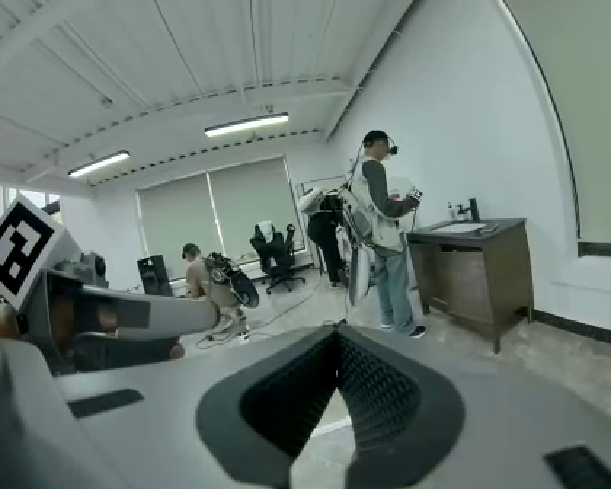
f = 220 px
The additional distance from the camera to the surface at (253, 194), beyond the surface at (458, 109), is 3.10 meters.
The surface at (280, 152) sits 4.34 meters from the camera.
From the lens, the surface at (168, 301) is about 0.16 meters away.
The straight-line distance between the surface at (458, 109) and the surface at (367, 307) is 2.10 meters.
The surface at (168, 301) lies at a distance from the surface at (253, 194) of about 4.46 meters.
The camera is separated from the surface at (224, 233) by 4.40 meters.
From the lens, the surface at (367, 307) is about 2.31 meters away.
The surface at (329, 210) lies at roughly 2.93 meters from the camera.
